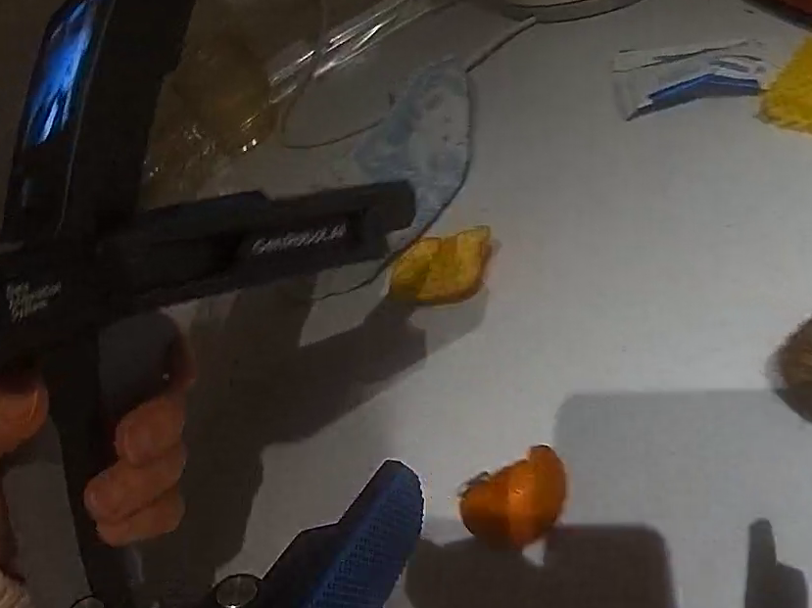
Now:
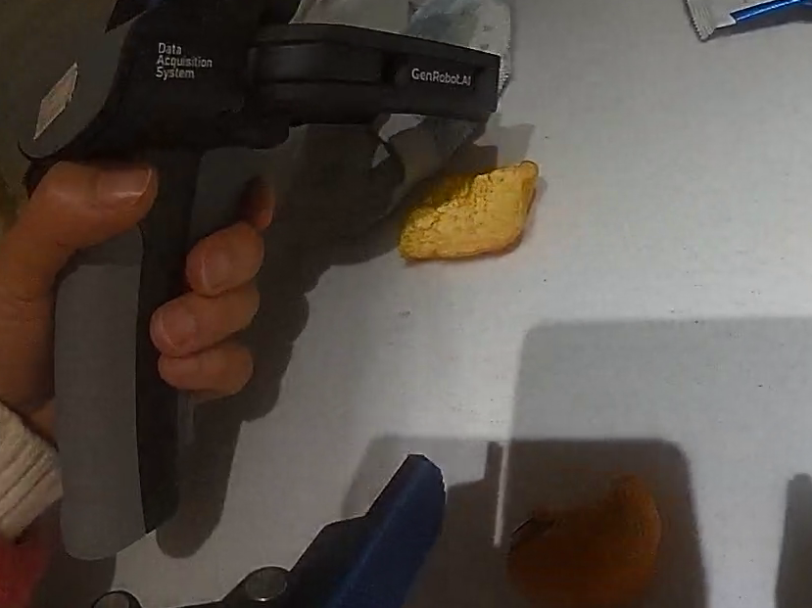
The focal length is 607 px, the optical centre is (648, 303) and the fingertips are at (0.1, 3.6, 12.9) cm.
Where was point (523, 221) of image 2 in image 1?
[480, 274]
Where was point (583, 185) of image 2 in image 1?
[527, 244]
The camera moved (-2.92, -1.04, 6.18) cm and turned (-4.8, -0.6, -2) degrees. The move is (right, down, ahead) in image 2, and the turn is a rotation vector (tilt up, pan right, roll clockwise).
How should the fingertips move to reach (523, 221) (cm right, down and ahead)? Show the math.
In image 1: (480, 274)
Lens distortion: too large to triangulate
Depth by eye ≈ 20.0 cm
Right of the camera = (x - centre x) * depth / focal length = (523 - 648) * 20.0 / 607 = -4.1 cm
Down from the camera = (y - centre y) * depth / focal length = (221 - 303) * 20.0 / 607 = -2.7 cm
From the fingertips = (right, down, depth) - fingertips = (-4.1, -2.7, 20.0) - (0.1, 3.6, 12.9) = (-4.2, -6.3, 7.1) cm
Between the fingers? no
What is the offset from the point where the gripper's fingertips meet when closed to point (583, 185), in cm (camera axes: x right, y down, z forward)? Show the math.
In image 1: (527, 244)
Lens distortion: small
Corrected for the turn = (527, 244) rotated by (4.8, 0.6, 2) degrees = (535, 188)
Shift in x = 535 - 583 = -48 px
Pixels from centre = 535 - 648 = -113 px
Depth = (focal length * move right - pixels from centre * move ahead) / shift = (607 * (-2.92) - (-113) * 6.18) / (-48) = (-1772.44 - (-698.34)) / (-48) = -1074.1 / (-48) = 22.4 cm
Right of the camera = (x - centre x) * depth / focal length = (583 - 648) * 22.4 / 607 = -2.4 cm
Down from the camera = (y - centre y) * depth / focal length = (185 - 303) * 22.4 / 607 = -4.4 cm
From the fingertips = (right, down, depth) - fingertips = (-2.4, -4.4, 22.4) - (0.1, 3.6, 12.9) = (-2.5, -8.0, 9.5) cm
Between the fingers? no
